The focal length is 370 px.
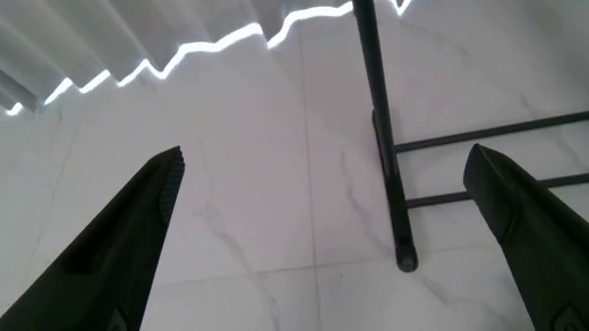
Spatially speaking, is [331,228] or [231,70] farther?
[231,70]

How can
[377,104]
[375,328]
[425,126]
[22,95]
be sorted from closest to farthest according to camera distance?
[377,104], [375,328], [425,126], [22,95]

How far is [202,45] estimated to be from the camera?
3.892 ft

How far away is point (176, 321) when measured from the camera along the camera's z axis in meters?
0.769

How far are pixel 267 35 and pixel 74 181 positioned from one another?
0.713 metres

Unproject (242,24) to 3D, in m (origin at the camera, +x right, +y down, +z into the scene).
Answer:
(-0.166, -0.442, 1.149)

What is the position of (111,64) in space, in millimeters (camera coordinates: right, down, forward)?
(-601, -331, 1189)

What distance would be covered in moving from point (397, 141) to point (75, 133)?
3.179 ft

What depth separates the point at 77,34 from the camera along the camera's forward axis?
1.108 meters

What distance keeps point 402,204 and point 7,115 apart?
53.77 inches

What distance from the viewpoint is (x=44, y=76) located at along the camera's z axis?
48.15 inches

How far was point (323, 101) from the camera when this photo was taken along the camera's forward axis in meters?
0.970

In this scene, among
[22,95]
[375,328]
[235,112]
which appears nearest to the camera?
[375,328]

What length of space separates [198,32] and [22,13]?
1.623 feet

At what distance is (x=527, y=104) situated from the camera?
81.8 cm

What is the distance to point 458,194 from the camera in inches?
29.68

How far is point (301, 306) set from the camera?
72.4 centimetres

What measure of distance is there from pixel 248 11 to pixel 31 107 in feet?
2.713

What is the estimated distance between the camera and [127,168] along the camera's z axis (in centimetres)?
100.9

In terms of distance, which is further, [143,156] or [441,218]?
[143,156]

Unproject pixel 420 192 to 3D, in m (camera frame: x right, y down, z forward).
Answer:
(0.267, 0.057, 0.784)

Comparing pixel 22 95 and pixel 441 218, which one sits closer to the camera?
pixel 441 218

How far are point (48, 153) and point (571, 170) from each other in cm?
137.9
